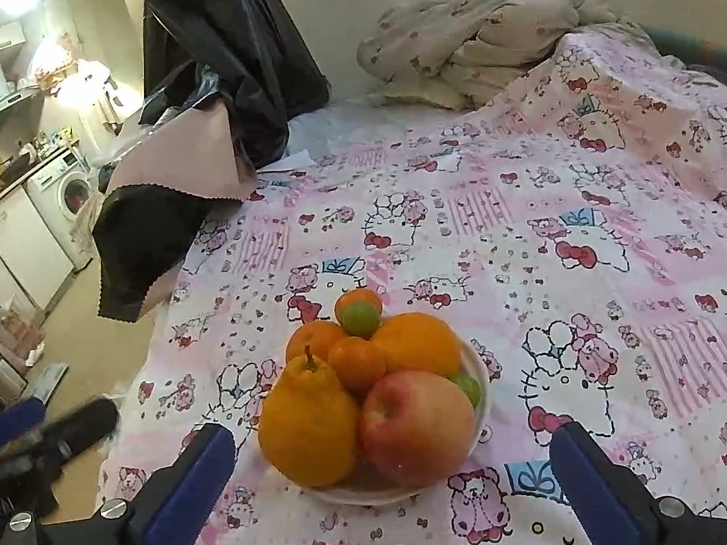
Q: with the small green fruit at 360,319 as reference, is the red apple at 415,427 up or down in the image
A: down
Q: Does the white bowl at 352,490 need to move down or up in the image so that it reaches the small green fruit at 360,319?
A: up
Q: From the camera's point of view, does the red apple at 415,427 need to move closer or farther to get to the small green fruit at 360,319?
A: farther
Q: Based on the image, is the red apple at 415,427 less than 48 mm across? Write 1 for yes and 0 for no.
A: 0
